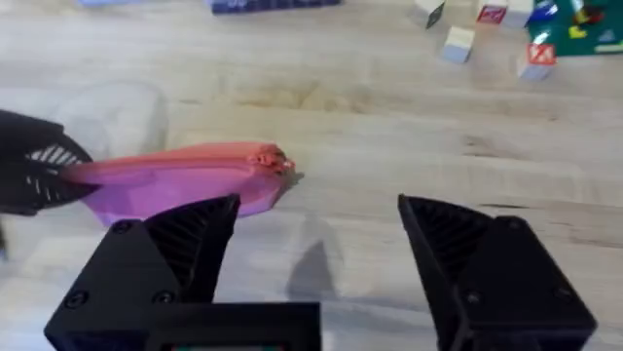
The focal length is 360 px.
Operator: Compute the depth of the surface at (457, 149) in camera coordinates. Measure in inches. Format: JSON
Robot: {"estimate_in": 16.6}
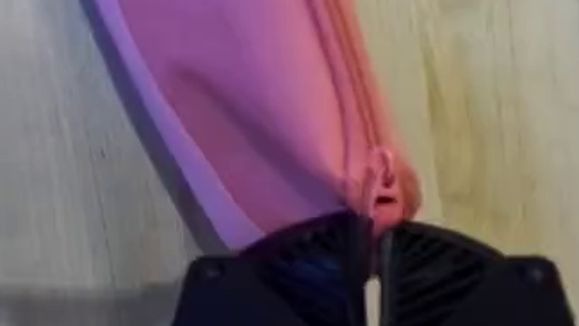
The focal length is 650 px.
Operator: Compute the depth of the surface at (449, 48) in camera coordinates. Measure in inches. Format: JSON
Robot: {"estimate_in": 13.8}
